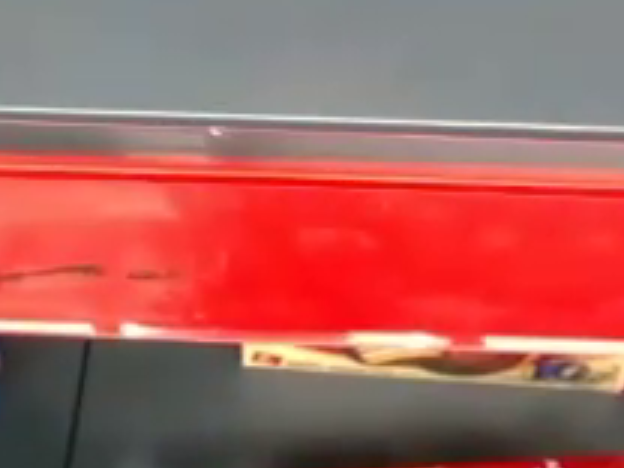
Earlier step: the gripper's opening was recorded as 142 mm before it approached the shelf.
(1) What distance separates the spot at pixel (463, 52) from the camera? Round it.
Solution: 21 cm
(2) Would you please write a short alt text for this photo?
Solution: A blurry close-up of a grey shelf with a bright red front edge and part of a colourful package showing below it.
(3) Estimate how far from the lens the spot at pixel (19, 67) is. Round it.
Solution: 20 cm
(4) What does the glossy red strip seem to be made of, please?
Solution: Probably plastic.
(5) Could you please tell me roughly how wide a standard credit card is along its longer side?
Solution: A standard credit card is about 8.6 centimetres along its longer side.
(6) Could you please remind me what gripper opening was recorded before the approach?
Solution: The recorded gripper opening was 142 mm.
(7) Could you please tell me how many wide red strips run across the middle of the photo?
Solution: Just one.
(8) How far is the spot at pixel (463, 52) located from the red shelf-edge strip at (247, 235)? Round it.
Solution: 6 cm
(9) Along the viewing direction, how far away is the red shelf-edge strip at (247, 235)? Round it.
Solution: 20 cm
